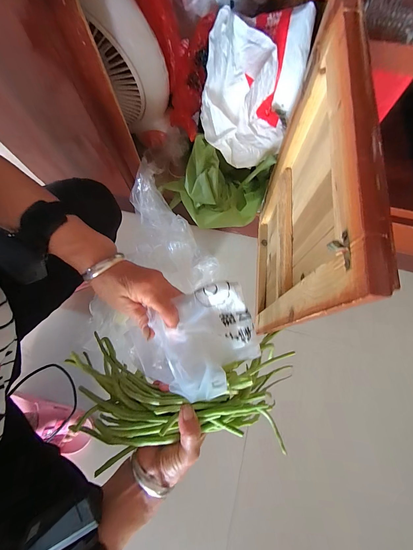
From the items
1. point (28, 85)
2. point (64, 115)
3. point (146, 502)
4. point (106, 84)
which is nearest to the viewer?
point (146, 502)

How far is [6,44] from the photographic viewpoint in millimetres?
351

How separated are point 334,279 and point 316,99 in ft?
0.73

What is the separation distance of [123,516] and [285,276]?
326 mm

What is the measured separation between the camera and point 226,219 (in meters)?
0.48

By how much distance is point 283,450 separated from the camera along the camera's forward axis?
1.093 ft

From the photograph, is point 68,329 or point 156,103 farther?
point 68,329

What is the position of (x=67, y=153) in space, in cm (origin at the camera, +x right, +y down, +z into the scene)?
(-30.9, -27.2, 55.2)

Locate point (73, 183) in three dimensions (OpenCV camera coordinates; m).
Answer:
(-0.195, -0.135, 0.364)

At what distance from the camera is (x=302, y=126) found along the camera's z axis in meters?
0.31

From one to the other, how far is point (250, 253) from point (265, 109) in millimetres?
366

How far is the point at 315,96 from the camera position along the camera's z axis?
0.27 meters

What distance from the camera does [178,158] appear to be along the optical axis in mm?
590

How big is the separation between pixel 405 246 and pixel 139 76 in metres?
0.63

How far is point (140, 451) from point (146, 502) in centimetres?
4.7

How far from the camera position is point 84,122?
19.67 inches

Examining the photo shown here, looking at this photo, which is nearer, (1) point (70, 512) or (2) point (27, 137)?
(1) point (70, 512)

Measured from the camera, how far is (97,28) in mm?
388

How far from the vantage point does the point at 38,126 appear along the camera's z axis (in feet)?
1.60

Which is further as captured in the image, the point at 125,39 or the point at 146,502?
the point at 125,39

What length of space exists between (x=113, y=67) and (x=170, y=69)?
111mm

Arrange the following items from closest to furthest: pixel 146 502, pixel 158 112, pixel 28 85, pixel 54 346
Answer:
pixel 146 502 < pixel 28 85 < pixel 158 112 < pixel 54 346

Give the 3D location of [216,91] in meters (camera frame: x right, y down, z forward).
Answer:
(0.015, -0.291, 0.394)
